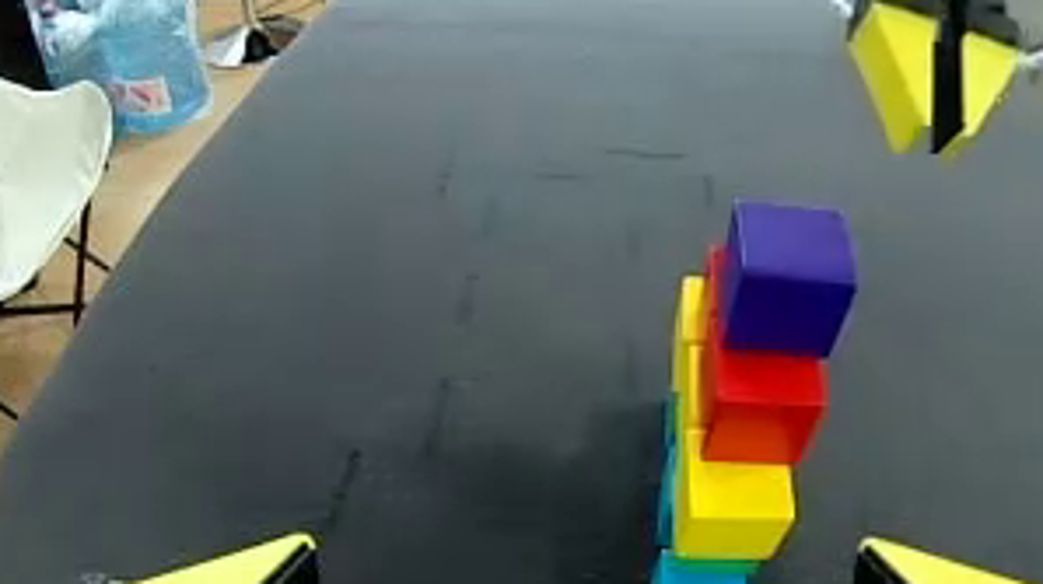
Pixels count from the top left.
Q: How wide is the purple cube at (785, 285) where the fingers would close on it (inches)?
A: 1.3 in.
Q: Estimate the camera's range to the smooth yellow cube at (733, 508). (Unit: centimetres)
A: 19.6 cm.
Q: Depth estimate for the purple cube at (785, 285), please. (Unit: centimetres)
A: 18.5 cm.
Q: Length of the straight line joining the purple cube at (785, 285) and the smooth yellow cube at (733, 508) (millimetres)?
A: 64 mm.
